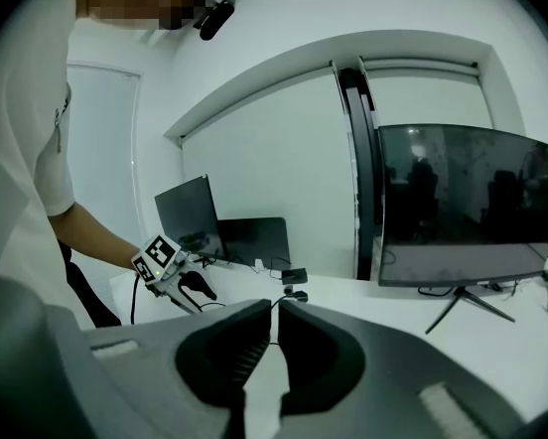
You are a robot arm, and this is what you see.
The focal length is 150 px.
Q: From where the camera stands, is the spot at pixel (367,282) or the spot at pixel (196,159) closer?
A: the spot at pixel (367,282)
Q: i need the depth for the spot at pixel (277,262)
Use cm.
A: around 64.9 centimeters
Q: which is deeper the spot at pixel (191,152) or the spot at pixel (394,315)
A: the spot at pixel (191,152)
